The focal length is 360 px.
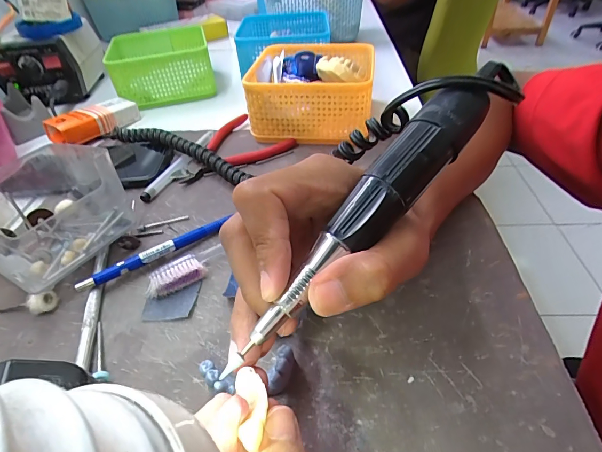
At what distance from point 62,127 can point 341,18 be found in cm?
43.9

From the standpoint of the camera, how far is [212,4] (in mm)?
777

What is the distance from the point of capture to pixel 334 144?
1.249ft

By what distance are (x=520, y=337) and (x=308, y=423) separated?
13.1 cm

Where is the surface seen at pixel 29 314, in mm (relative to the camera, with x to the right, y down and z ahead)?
(-180, 59, 242)

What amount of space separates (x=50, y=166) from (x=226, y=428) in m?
0.283

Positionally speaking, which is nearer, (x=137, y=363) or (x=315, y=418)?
(x=315, y=418)

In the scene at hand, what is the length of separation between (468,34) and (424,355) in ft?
3.536

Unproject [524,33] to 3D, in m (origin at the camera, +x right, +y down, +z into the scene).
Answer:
(1.400, -1.203, 2.276)

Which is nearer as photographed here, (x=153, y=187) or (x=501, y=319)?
(x=501, y=319)

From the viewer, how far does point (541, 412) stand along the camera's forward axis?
0.594 feet

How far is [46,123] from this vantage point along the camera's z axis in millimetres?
398

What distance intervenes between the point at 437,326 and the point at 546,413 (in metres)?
0.064

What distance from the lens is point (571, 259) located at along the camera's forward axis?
1301mm

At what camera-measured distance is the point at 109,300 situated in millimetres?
249

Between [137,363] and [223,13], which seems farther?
[223,13]

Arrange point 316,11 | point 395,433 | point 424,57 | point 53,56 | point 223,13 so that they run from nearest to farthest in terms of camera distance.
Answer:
point 395,433 → point 53,56 → point 316,11 → point 223,13 → point 424,57

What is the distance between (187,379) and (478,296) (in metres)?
0.185

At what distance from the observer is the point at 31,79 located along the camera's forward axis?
47.3cm

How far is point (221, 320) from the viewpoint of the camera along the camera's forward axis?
0.233 m

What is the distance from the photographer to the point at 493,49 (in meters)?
2.303

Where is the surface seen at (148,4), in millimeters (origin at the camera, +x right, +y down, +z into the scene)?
(-283, -412, 676)

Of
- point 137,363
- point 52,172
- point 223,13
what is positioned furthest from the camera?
point 223,13
